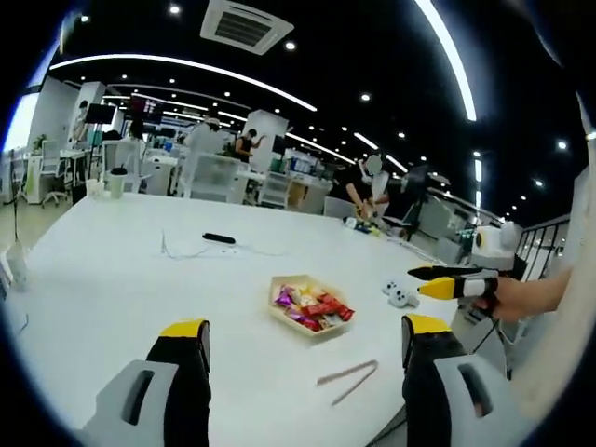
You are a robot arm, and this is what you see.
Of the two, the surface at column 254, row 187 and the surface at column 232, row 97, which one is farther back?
My answer is the surface at column 232, row 97.
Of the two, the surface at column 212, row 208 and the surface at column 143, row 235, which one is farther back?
My answer is the surface at column 212, row 208.
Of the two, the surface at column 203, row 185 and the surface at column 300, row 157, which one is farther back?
My answer is the surface at column 300, row 157.
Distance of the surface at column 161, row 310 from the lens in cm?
Looks like 28 centimetres.
